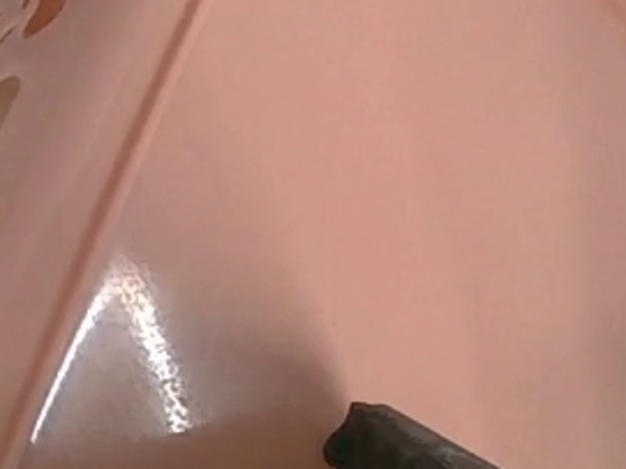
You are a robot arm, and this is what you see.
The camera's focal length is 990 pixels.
Operator: dist the surface at [220, 26] to the surface at [578, 218]?
Robot: Approx. 8.9 centimetres
Operator: Find the distance between the surface at [220, 26] and the camera.
Robot: Approx. 14.4 centimetres
Operator: Of the surface at [211, 24] and the surface at [578, 218], which is a longer way from the camera?
Robot: The surface at [578, 218]
Operator: Which is closer to where the photo was taken from, the surface at [109, 209] or the surface at [453, 204]?
Robot: The surface at [109, 209]
Operator: From the camera, how far is the surface at [63, 70]?
Robot: Approx. 14.0 centimetres
